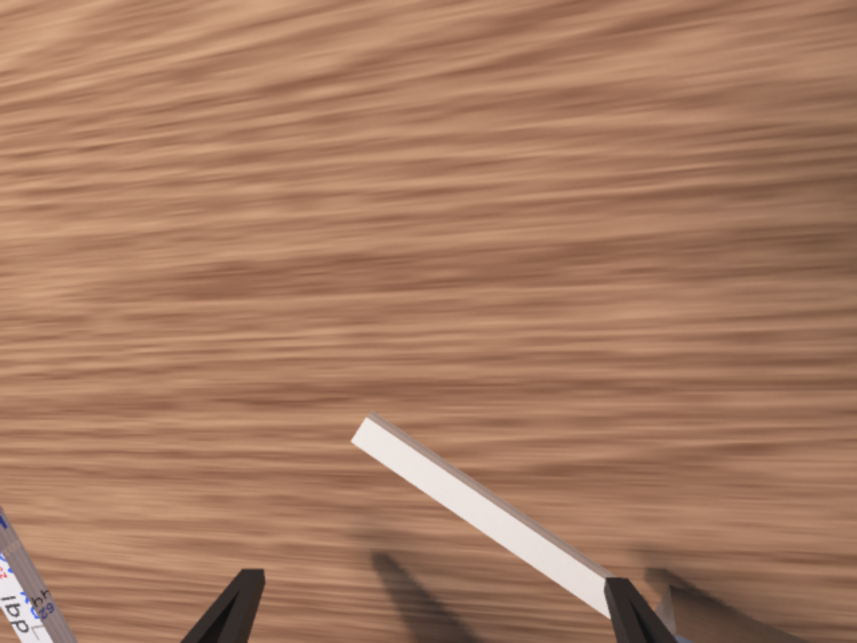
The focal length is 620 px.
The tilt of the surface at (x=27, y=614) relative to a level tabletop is 1°.
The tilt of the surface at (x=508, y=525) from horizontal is 0°.
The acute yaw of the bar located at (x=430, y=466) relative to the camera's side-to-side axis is 31°.
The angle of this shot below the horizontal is 67°.
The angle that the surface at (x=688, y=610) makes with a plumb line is 0°.
